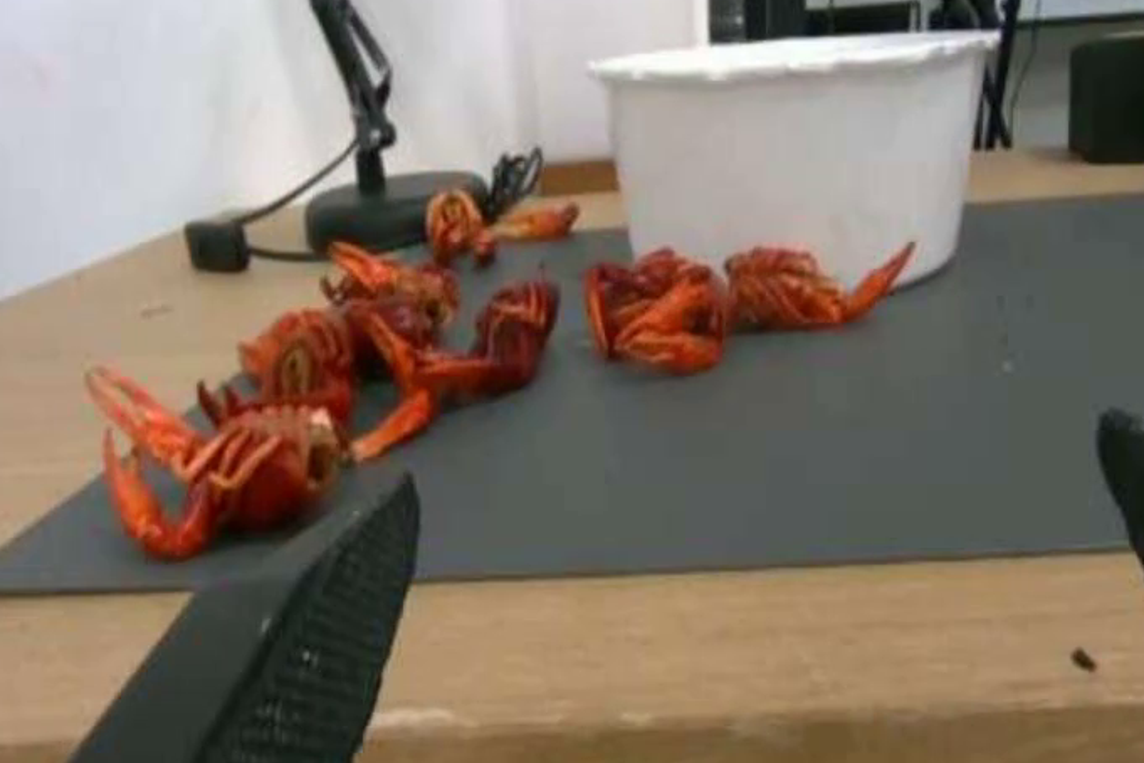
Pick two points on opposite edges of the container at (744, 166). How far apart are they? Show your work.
Physical size ≈ 18.0 cm
Edges: (618, 174), (970, 153)
Size in the image = sqrt((970 - 618)^2 + (174 - 153)^2) = 353 px
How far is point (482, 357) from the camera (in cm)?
35.3
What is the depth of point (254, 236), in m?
0.699
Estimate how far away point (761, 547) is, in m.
0.231
